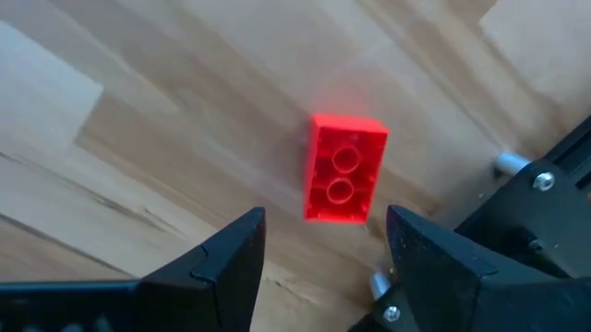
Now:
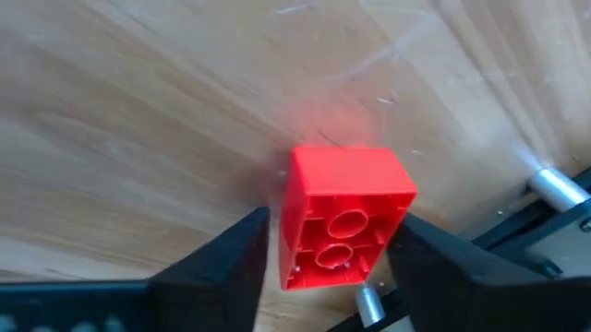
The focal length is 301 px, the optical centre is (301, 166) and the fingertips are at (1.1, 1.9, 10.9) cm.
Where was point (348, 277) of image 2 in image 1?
[353, 215]
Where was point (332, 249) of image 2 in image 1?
[338, 184]
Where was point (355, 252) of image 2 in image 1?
[355, 192]
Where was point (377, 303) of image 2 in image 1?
[386, 281]
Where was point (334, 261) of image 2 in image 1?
[341, 198]
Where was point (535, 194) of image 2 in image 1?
[505, 176]
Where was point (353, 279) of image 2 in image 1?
[356, 218]
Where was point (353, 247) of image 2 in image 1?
[353, 186]
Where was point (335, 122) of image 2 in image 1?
[339, 101]
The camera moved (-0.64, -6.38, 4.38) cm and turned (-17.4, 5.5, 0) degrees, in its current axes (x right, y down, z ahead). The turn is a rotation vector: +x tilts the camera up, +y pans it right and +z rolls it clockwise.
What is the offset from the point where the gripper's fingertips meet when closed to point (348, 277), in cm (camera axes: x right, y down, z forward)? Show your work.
Match in image 1: (353, 215)
Lens distortion: small
Without the rotation = (353, 215) rotated by (17.4, -5.5, 0) degrees = (323, 123)
Shift in y = 123 - 277 = -154 px
Pixels from centre = 123 - 166 = -43 px
Depth = (focal length × move down - pixels from centre × move ahead) / shift = (301 × (-6.38) - (-43) × 4.38) / (-154) = (-1920.38 - (-188.34)) / (-154) = -1732.04 / (-154) = 11.2 cm
Right of the camera = (x - centre x) × depth / focal length = (348 - 301) × 11.2 / 301 = 1.7 cm
Down from the camera = (y - centre y) × depth / focal length = (277 - 166) × 11.2 / 301 = 4.1 cm
From the fingertips = (right, down, depth) - fingertips = (1.7, 4.1, 11.2) - (1.1, 1.9, 10.9) = (0.6, 2.2, 0.3) cm
Would closing now pinch that exact spot? no
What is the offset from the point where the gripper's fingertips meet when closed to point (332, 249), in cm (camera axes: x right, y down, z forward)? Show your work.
Match in image 1: (338, 184)
Lens distortion: small
Without the rotation = (338, 184) rotated by (17.4, -5.5, 0) degrees = (309, 91)
Shift in y = 91 - 249 = -158 px
Pixels from centre = 91 - 166 = -75 px
Depth = (focal length × move down - pixels from centre × move ahead) / shift = (301 × (-6.38) - (-75) × 4.38) / (-158) = (-1920.38 - (-328.5)) / (-158) = -1591.88 / (-158) = 10.1 cm
Right of the camera = (x - centre x) × depth / focal length = (332 - 301) × 10.1 / 301 = 1.0 cm
Down from the camera = (y - centre y) × depth / focal length = (249 - 166) × 10.1 / 301 = 2.8 cm
From the fingertips = (right, down, depth) - fingertips = (1.0, 2.8, 10.1) - (1.1, 1.9, 10.9) = (-0.1, 0.9, -0.8) cm
Would closing now pinch that exact spot? yes
